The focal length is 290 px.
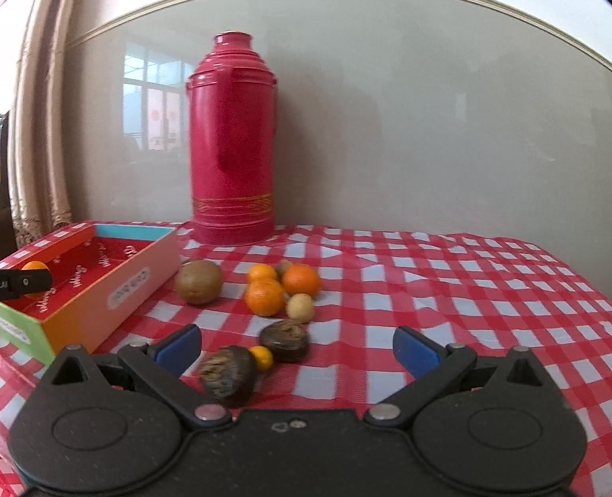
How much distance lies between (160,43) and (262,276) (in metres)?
0.60

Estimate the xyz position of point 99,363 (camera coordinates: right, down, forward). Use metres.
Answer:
(-0.065, 0.035, 0.071)

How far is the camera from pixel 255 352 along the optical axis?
20.7cm

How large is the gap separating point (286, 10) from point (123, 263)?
0.56 meters

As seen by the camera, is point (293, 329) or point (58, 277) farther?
point (58, 277)

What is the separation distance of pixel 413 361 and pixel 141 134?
2.293ft

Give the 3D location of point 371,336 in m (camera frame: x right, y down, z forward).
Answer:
(0.060, 0.080, 0.258)

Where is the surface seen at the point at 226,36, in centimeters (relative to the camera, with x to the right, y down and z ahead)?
(-12.9, -35.2, 38.3)

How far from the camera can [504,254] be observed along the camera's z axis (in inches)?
18.04

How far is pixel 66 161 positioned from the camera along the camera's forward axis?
0.61 meters

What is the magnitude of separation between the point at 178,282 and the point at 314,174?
360 mm

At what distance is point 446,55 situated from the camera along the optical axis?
0.45m

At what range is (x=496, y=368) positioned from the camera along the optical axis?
6.8 centimetres

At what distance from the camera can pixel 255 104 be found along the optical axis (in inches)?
16.01

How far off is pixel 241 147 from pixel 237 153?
0.01 metres

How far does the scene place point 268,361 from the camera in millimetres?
205

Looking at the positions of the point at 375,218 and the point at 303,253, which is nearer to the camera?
the point at 303,253

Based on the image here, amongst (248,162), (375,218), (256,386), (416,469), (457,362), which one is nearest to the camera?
(416,469)

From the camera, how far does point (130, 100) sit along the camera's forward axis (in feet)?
1.79

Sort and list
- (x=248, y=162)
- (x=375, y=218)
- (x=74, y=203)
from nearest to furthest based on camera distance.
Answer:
(x=248, y=162)
(x=375, y=218)
(x=74, y=203)

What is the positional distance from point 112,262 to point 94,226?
0.218 ft

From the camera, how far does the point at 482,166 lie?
1.674 ft

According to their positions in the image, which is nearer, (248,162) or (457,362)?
(457,362)
